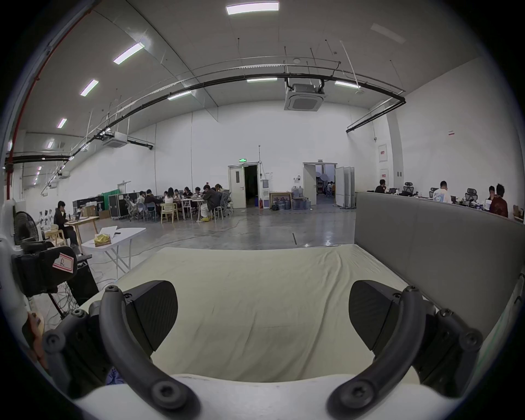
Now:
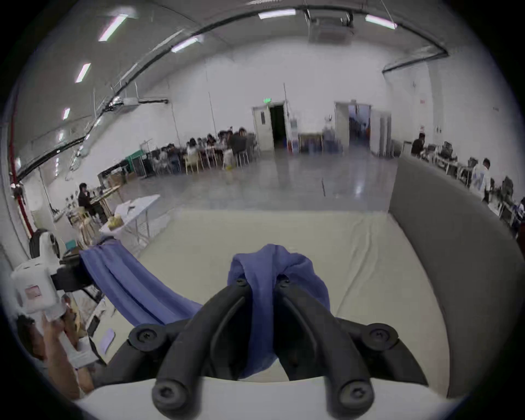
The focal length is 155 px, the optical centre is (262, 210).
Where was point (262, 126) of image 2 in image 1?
[236, 184]
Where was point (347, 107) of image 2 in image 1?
[315, 167]
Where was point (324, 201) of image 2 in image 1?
[295, 249]
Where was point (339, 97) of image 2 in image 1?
[308, 159]
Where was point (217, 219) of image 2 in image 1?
[200, 255]
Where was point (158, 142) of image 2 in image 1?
[136, 186]
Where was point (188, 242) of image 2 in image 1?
[173, 271]
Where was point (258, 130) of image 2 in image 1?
[232, 188]
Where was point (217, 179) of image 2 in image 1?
[191, 230]
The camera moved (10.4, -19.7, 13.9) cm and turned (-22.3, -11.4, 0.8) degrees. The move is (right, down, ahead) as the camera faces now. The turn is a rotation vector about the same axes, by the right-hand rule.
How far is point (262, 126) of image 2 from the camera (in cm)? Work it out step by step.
Match in image 1: (236, 184)
Lens distortion: too large to triangulate
Depth by eye ~ 618.2 cm
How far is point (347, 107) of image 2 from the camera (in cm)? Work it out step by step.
Match in image 1: (315, 167)
Lens distortion: too large to triangulate
Depth by eye ~ 487.2 cm
